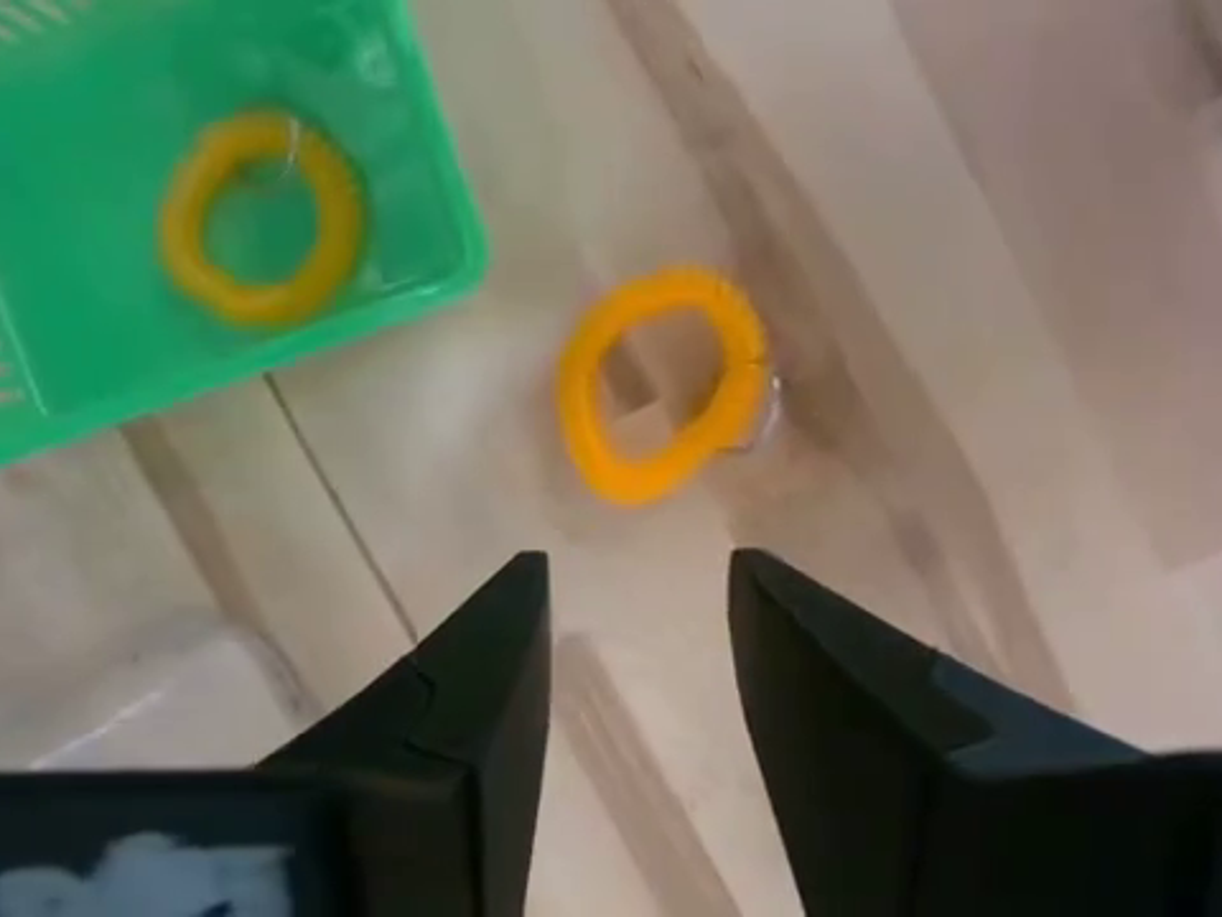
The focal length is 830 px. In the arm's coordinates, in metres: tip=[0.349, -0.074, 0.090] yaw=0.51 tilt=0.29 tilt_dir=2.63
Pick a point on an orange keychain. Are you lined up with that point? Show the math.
Orange keychain: at (658, 390)
Spot straight below the gripper: (681, 488)
Error right in the image ≈ -0.007 m
Error up in the image ≈ 0.023 m
Image right, in the arm's axes = (cos(yaw), sin(yaw)) = (cos(0.51), sin(0.51)) = (0.873, 0.488)
Image up, in the arm's axes = (-sin(yaw), cos(yaw)) = (-0.488, 0.873)
Move = error right * image right + error up * image up = -0.007 * (0.873, 0.488) + 0.023 * (-0.488, 0.873) = (-0.017, 0.017) m
New position = tip + move = (0.349, -0.074) + (-0.017, 0.017) = (0.332, -0.057) m
Length of the move = sqrt((-0.017)^2 + 0.017^2) = 0.024 m
Lined up (within 0.02 m)? 0.024 >= 0.02, so no
